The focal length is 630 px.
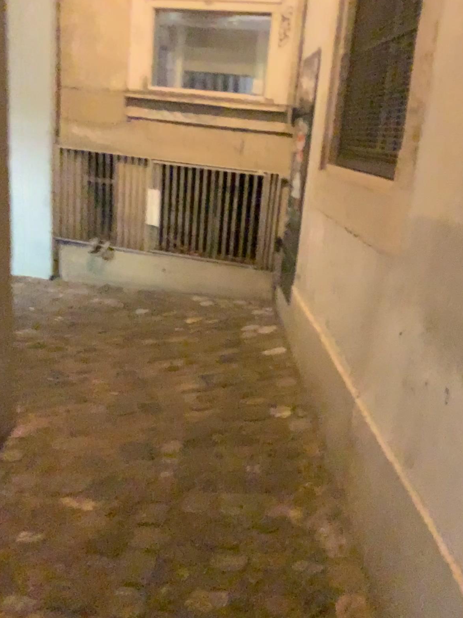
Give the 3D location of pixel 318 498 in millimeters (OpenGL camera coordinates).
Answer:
(269, -589, -1927)

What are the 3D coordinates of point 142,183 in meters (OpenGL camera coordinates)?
(-0.57, 0.80, -4.03)

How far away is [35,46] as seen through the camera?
4011mm

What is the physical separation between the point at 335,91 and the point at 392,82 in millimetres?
766

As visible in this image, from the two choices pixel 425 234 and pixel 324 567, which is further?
pixel 324 567

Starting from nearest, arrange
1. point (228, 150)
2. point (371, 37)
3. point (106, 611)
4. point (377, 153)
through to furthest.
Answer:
point (106, 611)
point (377, 153)
point (371, 37)
point (228, 150)

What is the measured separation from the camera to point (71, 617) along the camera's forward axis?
1.45 m

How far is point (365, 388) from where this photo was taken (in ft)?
5.67

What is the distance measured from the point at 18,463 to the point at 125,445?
0.36 m

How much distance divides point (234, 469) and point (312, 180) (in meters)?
1.37

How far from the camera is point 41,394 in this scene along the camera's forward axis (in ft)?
8.16

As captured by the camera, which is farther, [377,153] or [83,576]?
[377,153]

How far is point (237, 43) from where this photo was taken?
12.5 ft

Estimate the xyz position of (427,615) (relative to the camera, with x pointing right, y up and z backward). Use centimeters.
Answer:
(37, -58, -116)

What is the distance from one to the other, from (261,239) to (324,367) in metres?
1.79

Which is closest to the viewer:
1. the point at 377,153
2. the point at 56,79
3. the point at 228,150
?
the point at 377,153

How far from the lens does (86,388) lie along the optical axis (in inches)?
102

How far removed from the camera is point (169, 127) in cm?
387

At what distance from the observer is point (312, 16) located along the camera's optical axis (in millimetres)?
3198

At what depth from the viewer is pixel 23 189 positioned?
171 inches

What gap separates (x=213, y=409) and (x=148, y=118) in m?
2.16

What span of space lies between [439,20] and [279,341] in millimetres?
2017

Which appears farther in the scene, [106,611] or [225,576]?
[225,576]
